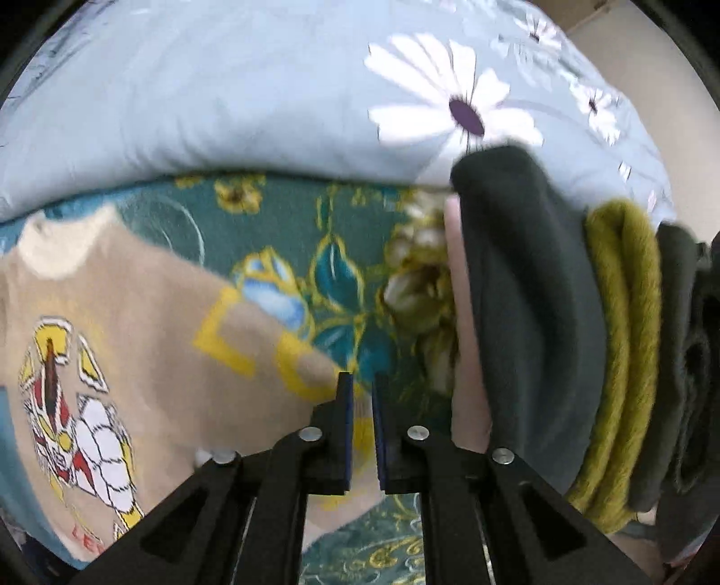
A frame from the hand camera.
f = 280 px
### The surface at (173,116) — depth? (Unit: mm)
135 millimeters.

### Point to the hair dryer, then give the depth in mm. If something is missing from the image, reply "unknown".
unknown

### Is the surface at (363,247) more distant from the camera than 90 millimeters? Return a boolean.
True

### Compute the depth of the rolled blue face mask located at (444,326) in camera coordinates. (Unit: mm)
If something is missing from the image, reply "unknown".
unknown

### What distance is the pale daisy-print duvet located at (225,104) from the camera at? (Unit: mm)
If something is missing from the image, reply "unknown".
143 millimeters.

